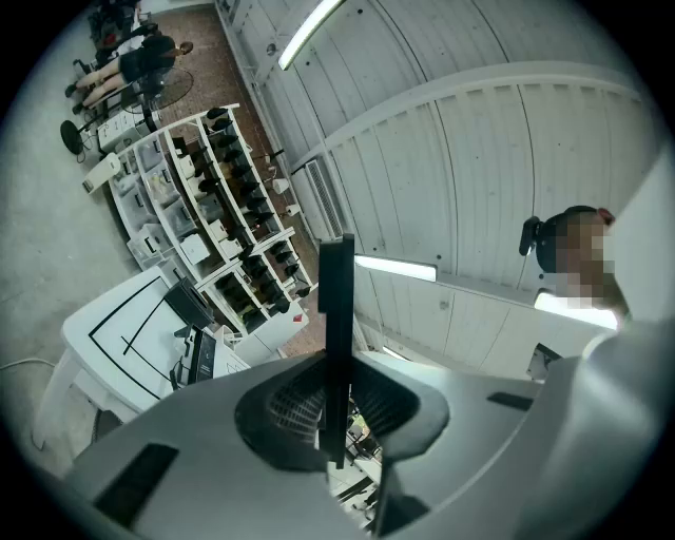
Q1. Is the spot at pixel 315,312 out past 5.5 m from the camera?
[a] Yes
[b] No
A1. [b] No

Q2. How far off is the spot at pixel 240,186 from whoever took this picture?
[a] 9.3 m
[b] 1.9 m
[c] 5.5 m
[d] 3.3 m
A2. [b] 1.9 m

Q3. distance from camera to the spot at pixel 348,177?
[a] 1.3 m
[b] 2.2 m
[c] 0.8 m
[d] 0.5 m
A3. [b] 2.2 m

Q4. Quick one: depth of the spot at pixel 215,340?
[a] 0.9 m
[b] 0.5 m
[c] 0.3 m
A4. [b] 0.5 m

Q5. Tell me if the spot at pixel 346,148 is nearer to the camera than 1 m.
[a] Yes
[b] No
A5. [b] No

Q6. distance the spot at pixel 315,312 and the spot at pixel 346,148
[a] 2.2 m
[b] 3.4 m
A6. [b] 3.4 m

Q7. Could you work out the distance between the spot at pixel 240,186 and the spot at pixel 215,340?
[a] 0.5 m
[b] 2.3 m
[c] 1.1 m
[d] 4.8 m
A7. [b] 2.3 m

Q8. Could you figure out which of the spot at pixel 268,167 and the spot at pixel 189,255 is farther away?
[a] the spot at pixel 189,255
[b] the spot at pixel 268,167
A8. [b] the spot at pixel 268,167

